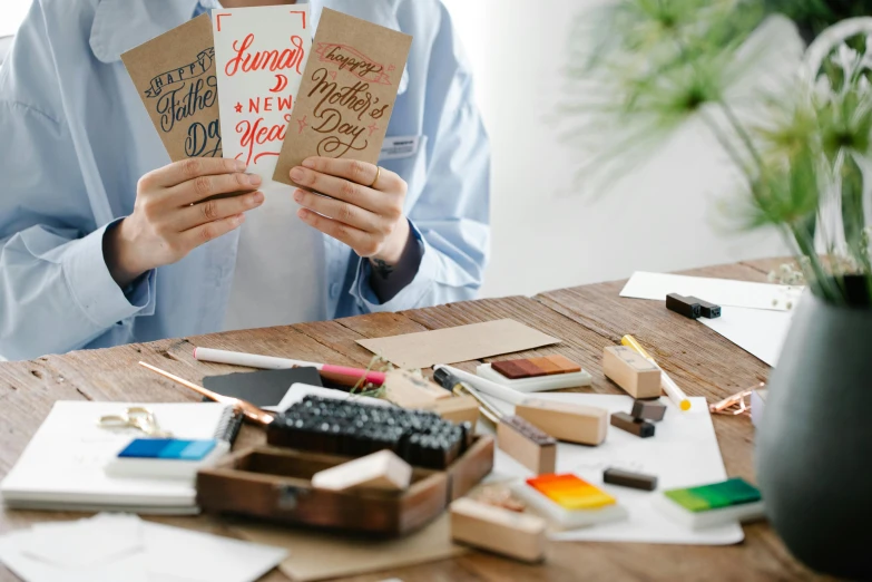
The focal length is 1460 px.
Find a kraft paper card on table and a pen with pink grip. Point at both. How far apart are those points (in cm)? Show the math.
Kraft paper card on table: pixel (458, 343), depth ≈ 135.6 cm
Pen with pink grip: pixel (285, 364), depth ≈ 129.1 cm
Offset across the image ≈ 15.5 cm
Depth offset = 135.6 - 129.1 = 6.5 cm
Distance = sqrt(offset across the image^2 + depth offset^2) = sqrt(15.5^2 + 6.5^2) = 16.8 cm
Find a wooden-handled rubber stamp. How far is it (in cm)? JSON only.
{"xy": [366, 474], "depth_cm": 98.7}
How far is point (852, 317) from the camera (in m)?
0.959
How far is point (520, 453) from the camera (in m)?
1.108
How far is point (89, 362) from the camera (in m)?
1.296
